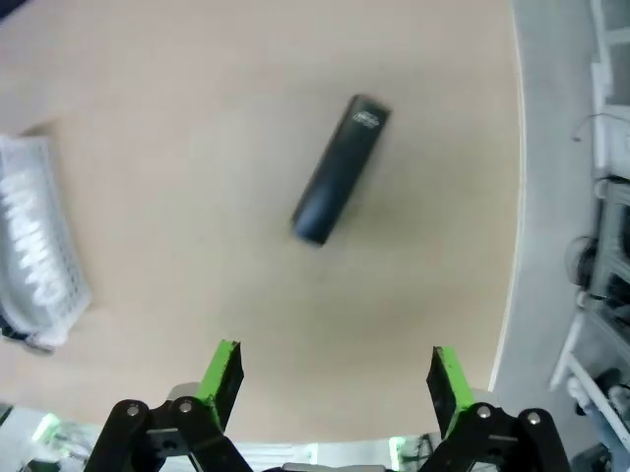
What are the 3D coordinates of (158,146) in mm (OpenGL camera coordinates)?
(-143, 89, -296)

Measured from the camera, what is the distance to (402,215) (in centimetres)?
30.7

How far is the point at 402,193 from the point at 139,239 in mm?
256

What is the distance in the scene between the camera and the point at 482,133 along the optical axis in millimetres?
276

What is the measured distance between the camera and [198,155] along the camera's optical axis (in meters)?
0.298

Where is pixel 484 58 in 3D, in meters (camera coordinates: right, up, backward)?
(0.145, 0.158, -0.253)

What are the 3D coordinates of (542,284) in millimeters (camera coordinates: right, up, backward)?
(949, -174, -1272)

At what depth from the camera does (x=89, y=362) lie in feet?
1.293

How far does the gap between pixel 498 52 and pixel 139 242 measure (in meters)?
0.383

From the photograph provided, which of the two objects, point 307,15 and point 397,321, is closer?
point 307,15

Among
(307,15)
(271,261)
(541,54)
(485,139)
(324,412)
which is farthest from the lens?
(541,54)

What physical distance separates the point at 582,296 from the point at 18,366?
185.4 cm

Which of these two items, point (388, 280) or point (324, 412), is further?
point (324, 412)

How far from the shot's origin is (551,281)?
1.265m

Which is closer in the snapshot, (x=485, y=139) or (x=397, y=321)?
(x=485, y=139)

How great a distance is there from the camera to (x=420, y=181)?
29.5 centimetres

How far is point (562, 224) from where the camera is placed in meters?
1.178

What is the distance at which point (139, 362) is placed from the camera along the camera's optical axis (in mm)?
384

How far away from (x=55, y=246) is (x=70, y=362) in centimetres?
20.5

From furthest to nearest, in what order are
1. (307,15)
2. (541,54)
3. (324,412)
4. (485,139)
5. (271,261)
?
1. (541,54)
2. (324,412)
3. (271,261)
4. (485,139)
5. (307,15)

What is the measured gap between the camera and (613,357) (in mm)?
1395

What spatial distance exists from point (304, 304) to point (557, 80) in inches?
50.49

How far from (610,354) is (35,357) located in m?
2.299
